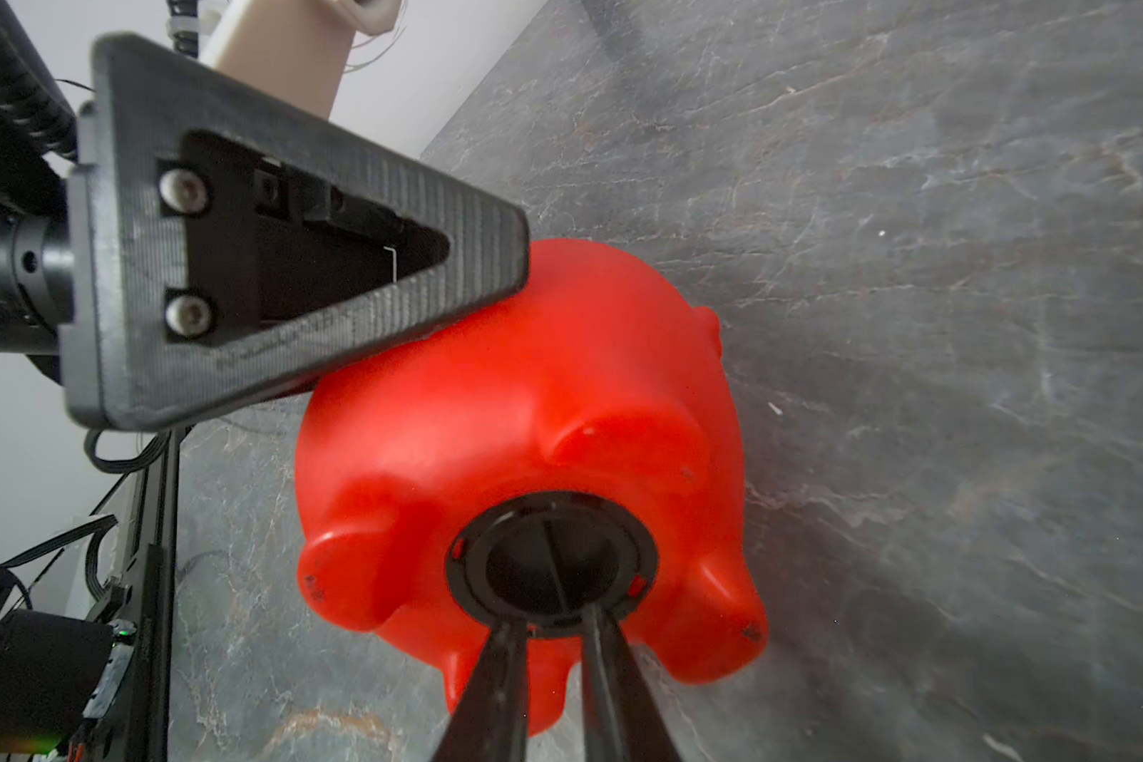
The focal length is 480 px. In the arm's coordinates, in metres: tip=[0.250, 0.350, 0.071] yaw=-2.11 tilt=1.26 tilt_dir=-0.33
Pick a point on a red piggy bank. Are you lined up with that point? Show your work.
Red piggy bank: at (520, 457)
Spot straight below the gripper: (672, 690)
Offset right in the picture ~ 0.014 m (measured parallel to the ground, though from here the point appears left of the landing spot)
Offset up in the picture ~ 0.017 m
Picture right, in the arm's axes = (cos(yaw), sin(yaw)) = (cos(-2.11), sin(-2.11)) = (-0.513, -0.858)
Picture up, in the arm's axes = (-sin(yaw), cos(yaw)) = (0.858, -0.513)
Move = offset right * picture right + offset up * picture up = 0.014 * (-0.513, -0.858) + 0.017 * (0.858, -0.513) = (0.007, -0.021) m
Goal = tip + move = (0.250, 0.350) + (0.007, -0.021) = (0.257, 0.329) m
Length of the move = sqrt(0.007**2 + (-0.021)**2) = 0.022 m
Lined up (within 0.02 m)? 0.022 >= 0.02, so no
